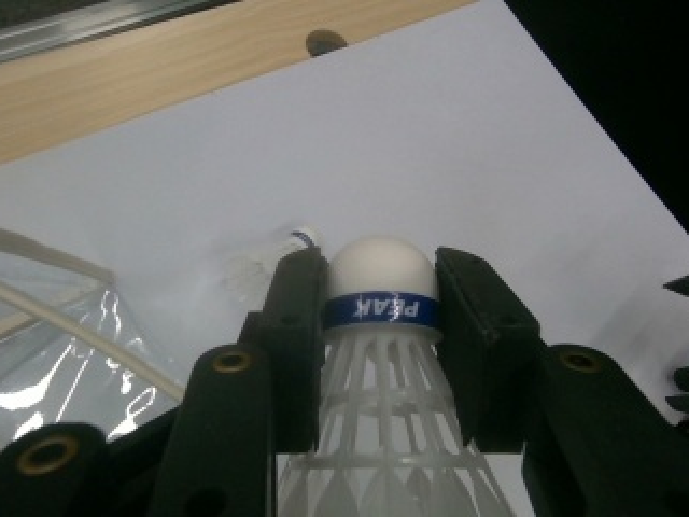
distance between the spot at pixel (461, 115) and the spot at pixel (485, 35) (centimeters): 13
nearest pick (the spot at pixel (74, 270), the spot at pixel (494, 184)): spot at pixel (74, 270)
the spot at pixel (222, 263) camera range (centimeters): 37
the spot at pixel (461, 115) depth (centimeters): 50
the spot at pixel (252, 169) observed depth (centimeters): 41
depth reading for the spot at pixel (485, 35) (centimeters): 55
